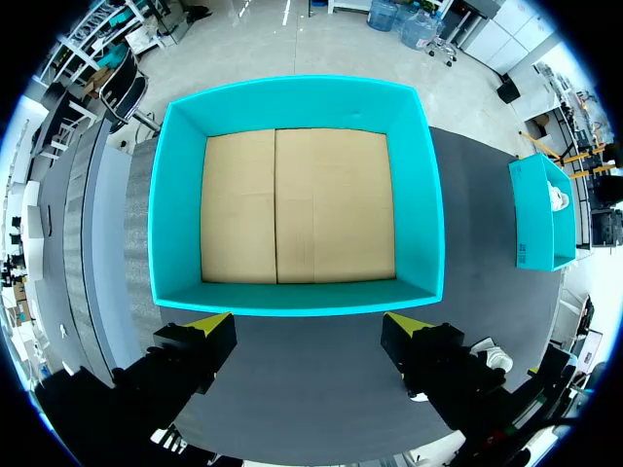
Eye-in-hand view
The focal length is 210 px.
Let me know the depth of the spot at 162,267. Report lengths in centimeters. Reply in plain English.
The spot at 162,267 sits about 22.5 centimeters away.
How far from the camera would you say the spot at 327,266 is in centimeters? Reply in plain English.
34.4 centimeters from the camera.
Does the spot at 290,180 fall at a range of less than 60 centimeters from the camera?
yep
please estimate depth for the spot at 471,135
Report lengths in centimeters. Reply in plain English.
Roughly 81.7 centimeters.
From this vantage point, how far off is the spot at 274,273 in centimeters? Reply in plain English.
34.0 centimeters, roughly.
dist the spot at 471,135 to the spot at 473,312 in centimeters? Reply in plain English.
About 107.7 centimeters.
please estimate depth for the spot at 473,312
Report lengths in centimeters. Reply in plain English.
Around 34.9 centimeters.
